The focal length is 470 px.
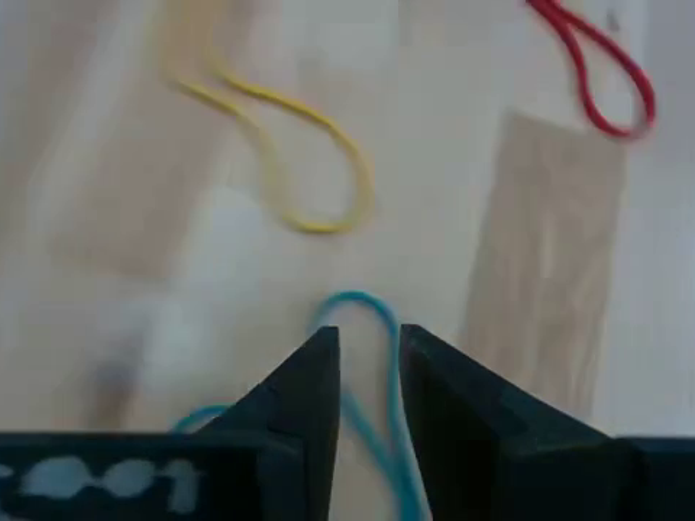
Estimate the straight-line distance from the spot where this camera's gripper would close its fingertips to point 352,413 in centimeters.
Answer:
3.5

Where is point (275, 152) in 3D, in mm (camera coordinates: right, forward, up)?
(-23, 148, 34)

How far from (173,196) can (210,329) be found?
0.042 meters

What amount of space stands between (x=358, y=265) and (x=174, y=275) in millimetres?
55

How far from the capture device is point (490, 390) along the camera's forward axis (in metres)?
0.073

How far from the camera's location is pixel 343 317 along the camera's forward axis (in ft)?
0.460

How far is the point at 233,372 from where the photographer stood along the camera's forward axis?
132 mm

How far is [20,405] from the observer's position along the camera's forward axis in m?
0.122

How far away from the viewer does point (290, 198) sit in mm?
145

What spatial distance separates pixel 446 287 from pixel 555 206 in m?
0.048

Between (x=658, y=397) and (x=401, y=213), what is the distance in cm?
10.0

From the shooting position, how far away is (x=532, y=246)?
15.5cm

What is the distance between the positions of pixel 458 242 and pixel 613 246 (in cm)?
5.4

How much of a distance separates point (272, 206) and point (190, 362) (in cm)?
5.2

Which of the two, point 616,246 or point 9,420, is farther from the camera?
point 616,246

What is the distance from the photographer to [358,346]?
13.9 centimetres

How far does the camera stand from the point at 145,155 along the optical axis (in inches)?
5.56

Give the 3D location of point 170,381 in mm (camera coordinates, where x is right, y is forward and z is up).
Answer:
(-50, 129, -34)

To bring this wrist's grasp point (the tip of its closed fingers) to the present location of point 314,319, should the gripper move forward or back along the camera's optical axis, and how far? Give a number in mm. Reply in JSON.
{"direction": "forward", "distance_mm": 29}

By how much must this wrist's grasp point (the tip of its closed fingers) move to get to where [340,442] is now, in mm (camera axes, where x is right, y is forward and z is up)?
(-8, 23, -32)

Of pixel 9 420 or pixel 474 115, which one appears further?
pixel 474 115

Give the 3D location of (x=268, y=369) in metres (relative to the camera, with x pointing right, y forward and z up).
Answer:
(-0.023, 0.134, -0.031)

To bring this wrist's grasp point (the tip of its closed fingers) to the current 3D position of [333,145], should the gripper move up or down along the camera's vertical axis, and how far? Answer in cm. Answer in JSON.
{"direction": "up", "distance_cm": 5.7}

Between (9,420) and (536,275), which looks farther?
(536,275)

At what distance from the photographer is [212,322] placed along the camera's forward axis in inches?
5.28
